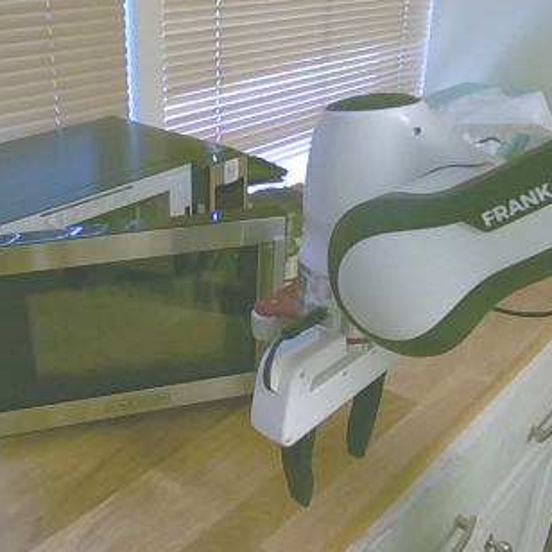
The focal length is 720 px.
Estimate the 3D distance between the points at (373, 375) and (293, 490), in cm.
12.2
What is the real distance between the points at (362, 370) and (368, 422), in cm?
8.4
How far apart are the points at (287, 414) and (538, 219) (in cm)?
24.5
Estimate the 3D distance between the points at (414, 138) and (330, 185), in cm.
6.5
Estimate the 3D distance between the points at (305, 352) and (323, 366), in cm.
2.6
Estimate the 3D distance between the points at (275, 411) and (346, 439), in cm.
18.1
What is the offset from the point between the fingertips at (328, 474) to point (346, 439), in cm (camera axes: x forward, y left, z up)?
2.7, -2.2, 2.4
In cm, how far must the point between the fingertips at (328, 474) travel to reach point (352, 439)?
4.2
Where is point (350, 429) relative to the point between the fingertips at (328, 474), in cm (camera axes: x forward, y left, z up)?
2.0, -2.4, 3.6
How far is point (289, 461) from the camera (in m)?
0.60
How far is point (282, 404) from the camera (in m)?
0.53
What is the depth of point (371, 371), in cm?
61.2
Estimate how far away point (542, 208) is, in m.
0.35
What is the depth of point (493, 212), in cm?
36.8
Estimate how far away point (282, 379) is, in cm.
52.7
